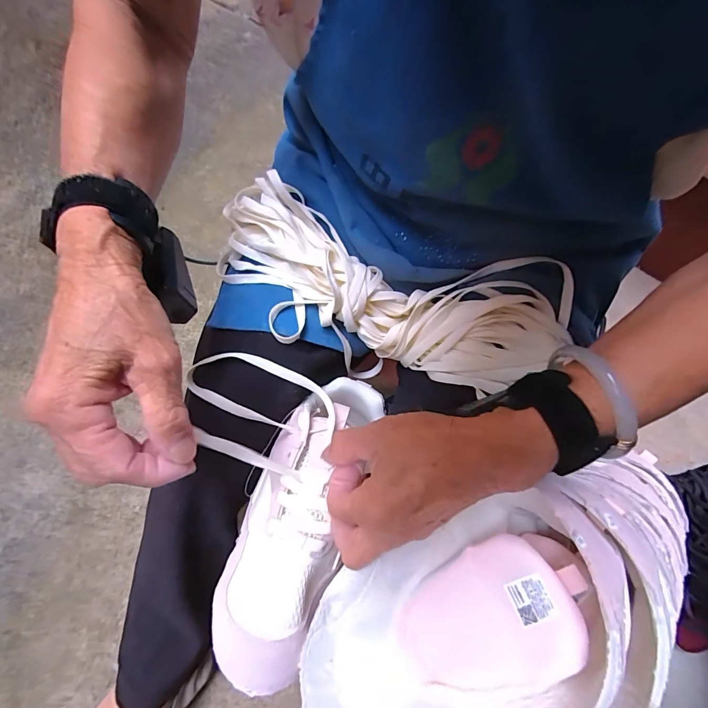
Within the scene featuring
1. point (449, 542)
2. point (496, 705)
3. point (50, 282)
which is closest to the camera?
point (496, 705)

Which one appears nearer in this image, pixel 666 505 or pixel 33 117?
pixel 666 505

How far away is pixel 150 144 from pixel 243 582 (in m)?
0.294

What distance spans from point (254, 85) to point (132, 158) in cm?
98.4

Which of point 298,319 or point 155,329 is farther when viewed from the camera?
point 298,319

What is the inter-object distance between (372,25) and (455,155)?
0.086 meters

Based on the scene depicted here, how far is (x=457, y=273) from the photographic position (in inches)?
13.83

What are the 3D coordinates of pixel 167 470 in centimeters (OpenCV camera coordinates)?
(-9.9, 6.2, 20.7)

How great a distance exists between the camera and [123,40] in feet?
0.794

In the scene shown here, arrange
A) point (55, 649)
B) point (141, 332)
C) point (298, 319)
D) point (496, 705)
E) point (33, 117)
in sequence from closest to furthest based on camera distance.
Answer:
point (141, 332) < point (496, 705) < point (298, 319) < point (55, 649) < point (33, 117)

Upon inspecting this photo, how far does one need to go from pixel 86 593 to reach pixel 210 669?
8.61 inches

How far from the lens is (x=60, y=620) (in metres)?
0.555

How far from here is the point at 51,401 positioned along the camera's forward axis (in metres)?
0.174

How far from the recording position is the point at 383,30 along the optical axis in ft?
0.674

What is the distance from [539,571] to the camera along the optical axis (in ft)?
0.825

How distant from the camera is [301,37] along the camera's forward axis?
264 millimetres

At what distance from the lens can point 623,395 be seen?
0.656ft

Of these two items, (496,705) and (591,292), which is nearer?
(496,705)

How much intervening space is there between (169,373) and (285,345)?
0.134 meters

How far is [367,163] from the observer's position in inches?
11.87

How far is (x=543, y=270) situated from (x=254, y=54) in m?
1.083

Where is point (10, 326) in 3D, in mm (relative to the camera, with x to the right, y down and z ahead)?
(-652, -52, 738)

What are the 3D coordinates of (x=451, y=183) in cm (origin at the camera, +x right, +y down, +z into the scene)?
(6.8, -11.9, 27.1)
